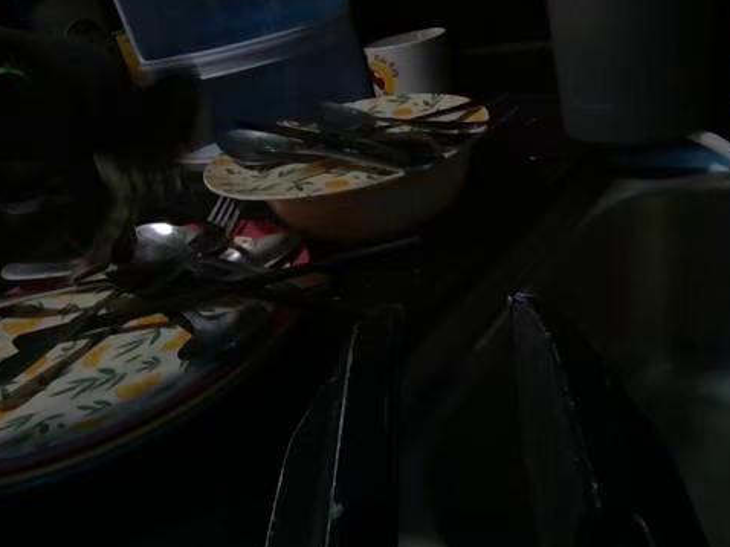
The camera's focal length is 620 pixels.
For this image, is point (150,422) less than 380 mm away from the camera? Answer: Yes.
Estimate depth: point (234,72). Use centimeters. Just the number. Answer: 57.6
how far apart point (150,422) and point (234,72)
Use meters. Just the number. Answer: 0.417
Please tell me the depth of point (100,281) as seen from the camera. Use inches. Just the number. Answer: 14.7
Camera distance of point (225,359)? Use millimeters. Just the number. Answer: 263
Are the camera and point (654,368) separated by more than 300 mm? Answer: Yes.
